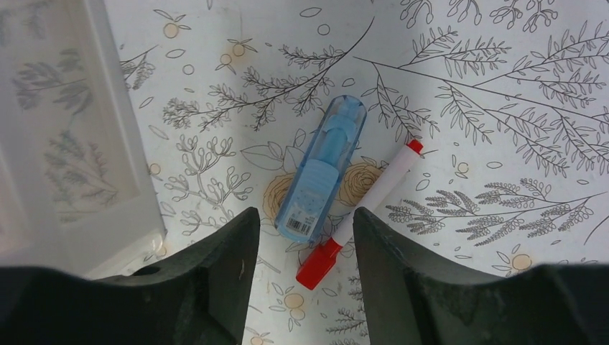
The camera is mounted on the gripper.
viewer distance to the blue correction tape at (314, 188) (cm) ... 17.0
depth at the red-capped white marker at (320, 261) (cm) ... 18.2
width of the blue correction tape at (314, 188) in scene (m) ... 0.024
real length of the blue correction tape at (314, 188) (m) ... 0.085
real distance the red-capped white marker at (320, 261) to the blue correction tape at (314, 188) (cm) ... 4.5
